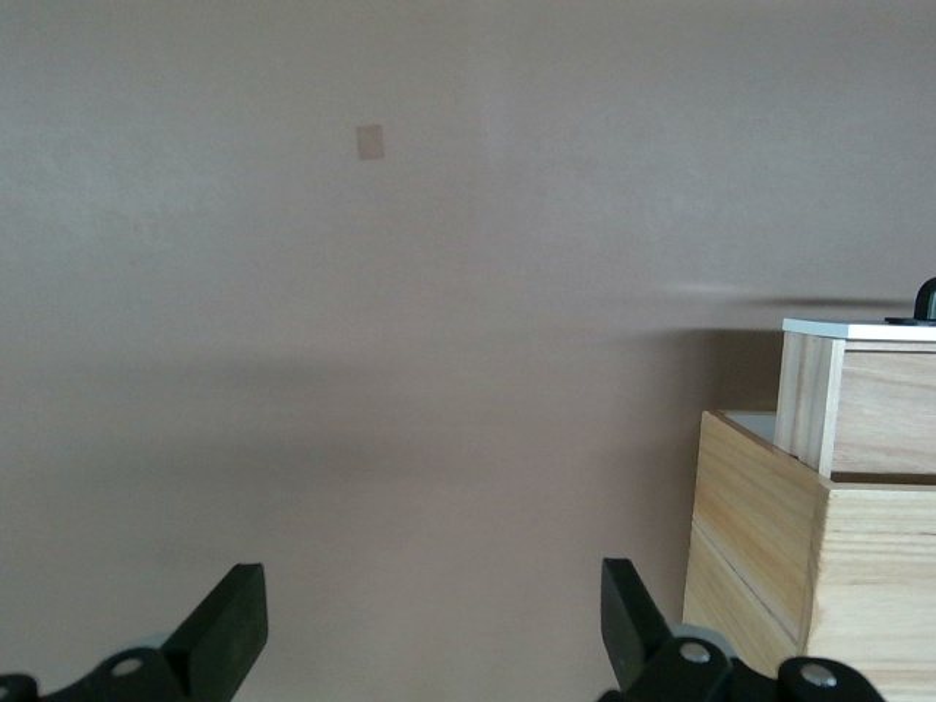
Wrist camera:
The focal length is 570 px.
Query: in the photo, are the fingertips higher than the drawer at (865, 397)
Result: no
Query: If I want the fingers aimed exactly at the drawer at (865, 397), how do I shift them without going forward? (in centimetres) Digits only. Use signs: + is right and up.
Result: +30.5, +1.0
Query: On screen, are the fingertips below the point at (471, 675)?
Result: no
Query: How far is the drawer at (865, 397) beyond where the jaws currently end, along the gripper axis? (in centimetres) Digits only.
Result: 26.1
